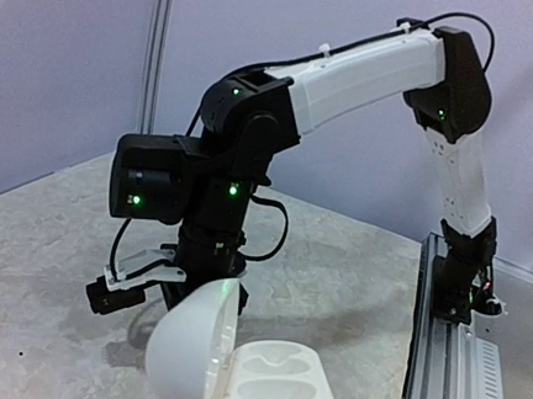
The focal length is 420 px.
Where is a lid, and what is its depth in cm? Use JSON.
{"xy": [193, 340], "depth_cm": 8.4}
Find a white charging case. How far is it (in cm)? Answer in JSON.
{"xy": [258, 395], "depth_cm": 7.5}
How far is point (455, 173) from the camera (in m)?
0.49
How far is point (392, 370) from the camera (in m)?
0.48
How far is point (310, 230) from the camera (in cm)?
76.0
